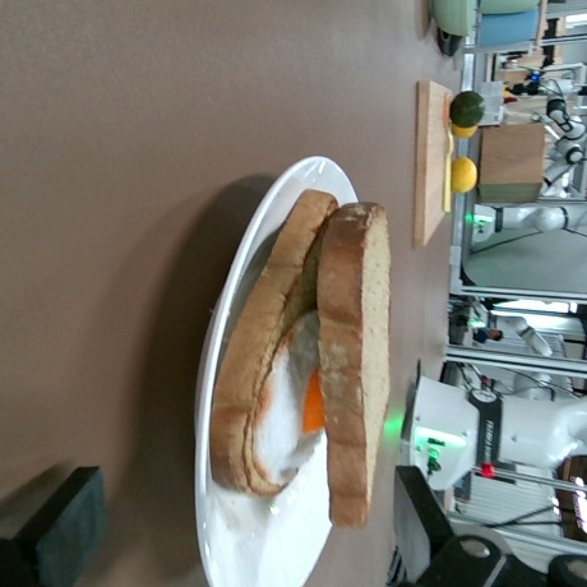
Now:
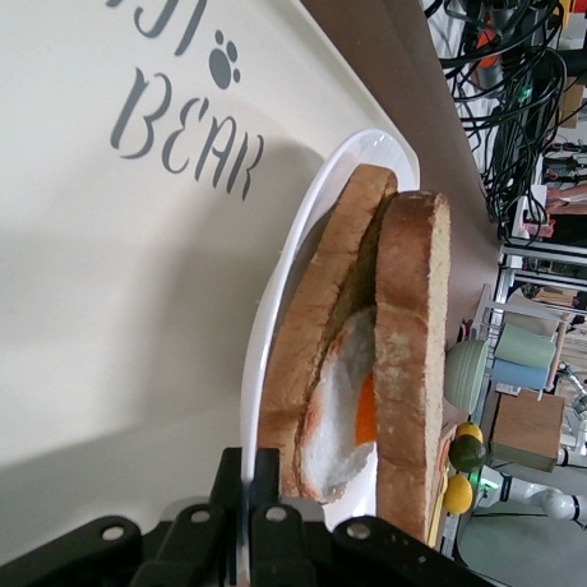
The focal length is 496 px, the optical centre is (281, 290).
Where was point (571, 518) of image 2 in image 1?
[561, 227]
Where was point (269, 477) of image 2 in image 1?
on the gripper
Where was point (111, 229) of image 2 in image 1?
out of view
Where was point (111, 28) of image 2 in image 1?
out of view
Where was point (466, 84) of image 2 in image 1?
out of view
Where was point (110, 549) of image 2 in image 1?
on the gripper
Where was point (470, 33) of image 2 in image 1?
out of view
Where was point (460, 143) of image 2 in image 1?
out of view
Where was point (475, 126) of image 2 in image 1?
out of view
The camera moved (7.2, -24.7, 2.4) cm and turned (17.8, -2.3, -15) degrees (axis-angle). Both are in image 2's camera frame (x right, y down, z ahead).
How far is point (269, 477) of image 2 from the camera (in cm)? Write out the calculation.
In image 1: it moves with the camera, so can't triangulate
Estimated depth ≈ 14.1 cm
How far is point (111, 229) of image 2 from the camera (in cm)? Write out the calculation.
In image 1: out of view, so can't triangulate
Estimated depth ≈ 15.2 cm
